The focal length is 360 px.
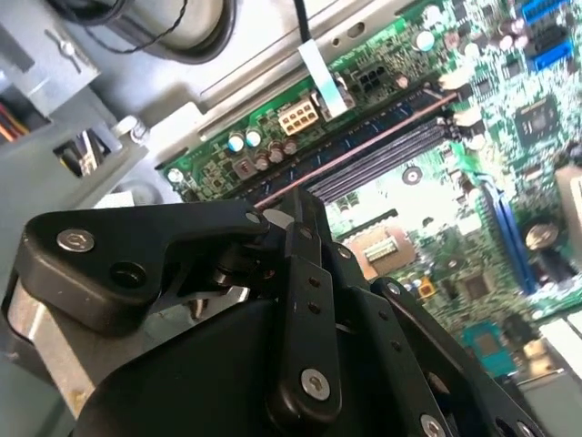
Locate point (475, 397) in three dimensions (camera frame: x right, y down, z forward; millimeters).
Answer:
(43, 41, 82)

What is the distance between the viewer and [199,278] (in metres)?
0.103

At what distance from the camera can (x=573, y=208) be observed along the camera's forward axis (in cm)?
21.4

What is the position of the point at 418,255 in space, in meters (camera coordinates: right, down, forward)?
(0.086, 0.025, 0.241)

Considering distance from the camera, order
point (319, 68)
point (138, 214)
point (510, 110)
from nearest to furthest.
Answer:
1. point (138, 214)
2. point (319, 68)
3. point (510, 110)

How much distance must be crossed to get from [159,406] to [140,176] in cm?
18.8

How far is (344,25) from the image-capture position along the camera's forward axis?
0.598 feet

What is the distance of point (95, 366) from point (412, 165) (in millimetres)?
190

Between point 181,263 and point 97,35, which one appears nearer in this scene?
point 181,263

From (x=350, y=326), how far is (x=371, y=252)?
0.151 metres

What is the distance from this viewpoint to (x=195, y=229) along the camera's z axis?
0.302ft

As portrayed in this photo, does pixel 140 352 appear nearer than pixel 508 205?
Yes

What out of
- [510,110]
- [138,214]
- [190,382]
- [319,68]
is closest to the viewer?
[190,382]

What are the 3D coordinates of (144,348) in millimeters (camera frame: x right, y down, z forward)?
(-28, 25, 68)

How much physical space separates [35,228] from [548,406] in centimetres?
29.6

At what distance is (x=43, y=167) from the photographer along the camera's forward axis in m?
0.137

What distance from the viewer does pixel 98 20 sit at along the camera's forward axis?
156mm

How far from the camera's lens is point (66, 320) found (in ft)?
0.213

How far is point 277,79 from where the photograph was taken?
0.194 m

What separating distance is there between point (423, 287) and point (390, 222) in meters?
0.056

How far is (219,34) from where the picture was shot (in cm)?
18.1

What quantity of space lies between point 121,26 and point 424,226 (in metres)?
0.201

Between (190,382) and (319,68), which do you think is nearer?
(190,382)
